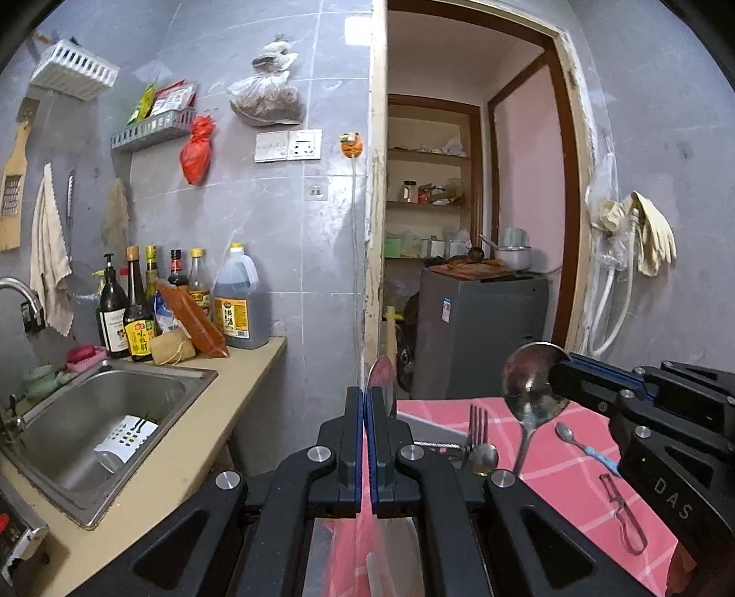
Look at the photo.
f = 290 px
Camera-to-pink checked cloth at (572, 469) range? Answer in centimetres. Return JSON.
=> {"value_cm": 27.0}
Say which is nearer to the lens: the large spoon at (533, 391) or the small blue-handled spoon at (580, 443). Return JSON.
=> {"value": "large spoon"}
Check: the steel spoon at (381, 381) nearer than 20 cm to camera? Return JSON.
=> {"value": true}
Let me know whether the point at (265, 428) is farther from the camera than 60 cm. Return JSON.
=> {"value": true}
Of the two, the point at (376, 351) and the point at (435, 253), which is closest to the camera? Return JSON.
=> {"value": "point at (376, 351)"}
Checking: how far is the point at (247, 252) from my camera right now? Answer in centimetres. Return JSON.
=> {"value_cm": 71.1}
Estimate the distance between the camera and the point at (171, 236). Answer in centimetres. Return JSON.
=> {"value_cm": 68.9}
